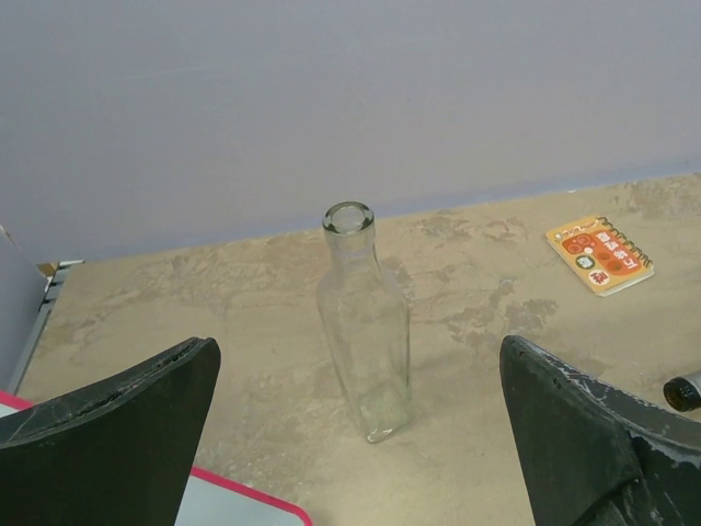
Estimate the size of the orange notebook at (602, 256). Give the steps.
Actual size ≈ 10.7 cm
Endpoints: (569, 223), (631, 285)
Apparent size = √((631 - 569)² + (285 - 223)²) = 88 px
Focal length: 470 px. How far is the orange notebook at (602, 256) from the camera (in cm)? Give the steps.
Depth = focal length · actual size / apparent size = 470 · 10.7 / 88 = 57.1 cm
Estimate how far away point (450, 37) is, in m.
0.486
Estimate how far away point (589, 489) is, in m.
0.085
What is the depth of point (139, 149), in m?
0.533
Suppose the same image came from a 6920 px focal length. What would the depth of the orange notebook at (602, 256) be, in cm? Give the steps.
Depth = focal length · actual size / apparent size = 6920 · 10.7 / 88 = 841.4 cm
